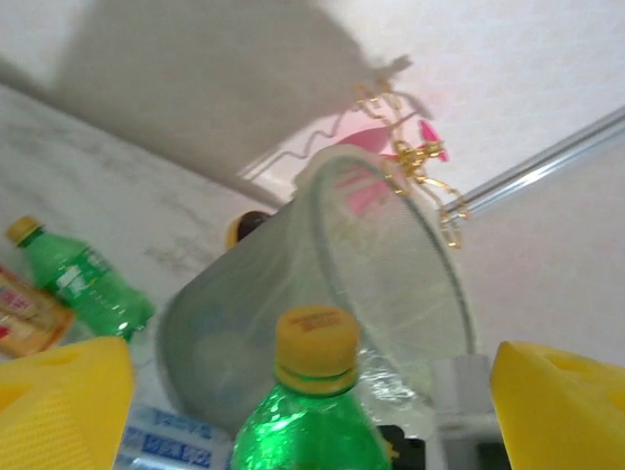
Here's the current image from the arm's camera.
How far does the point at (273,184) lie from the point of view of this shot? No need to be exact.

0.80 m

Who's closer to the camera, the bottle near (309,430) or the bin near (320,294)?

The bottle

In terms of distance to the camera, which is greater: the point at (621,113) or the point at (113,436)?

The point at (621,113)

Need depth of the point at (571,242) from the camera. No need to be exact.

0.80 m

